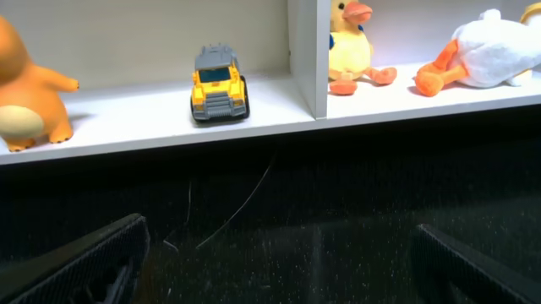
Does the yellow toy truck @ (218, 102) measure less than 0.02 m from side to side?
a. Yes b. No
b
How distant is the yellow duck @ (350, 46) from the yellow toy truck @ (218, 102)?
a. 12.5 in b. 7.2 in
b
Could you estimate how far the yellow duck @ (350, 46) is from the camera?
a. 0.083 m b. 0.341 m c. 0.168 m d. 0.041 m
b
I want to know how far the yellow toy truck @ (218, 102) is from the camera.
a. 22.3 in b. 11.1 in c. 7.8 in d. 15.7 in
b
